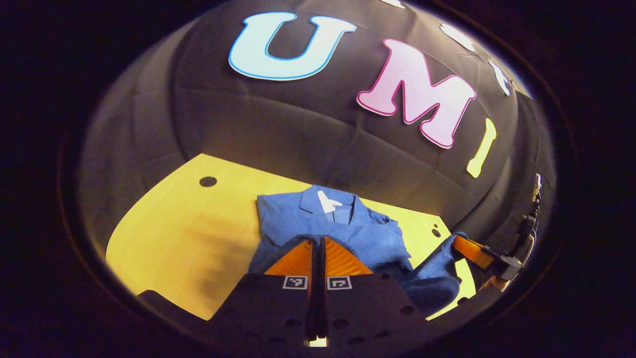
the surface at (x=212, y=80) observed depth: 29.1 cm
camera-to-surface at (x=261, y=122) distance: 39.2 cm
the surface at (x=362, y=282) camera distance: 7.5 cm
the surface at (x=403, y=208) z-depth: 57.5 cm
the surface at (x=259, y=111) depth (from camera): 36.9 cm
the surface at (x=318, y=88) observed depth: 32.6 cm
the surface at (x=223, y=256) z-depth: 22.6 cm
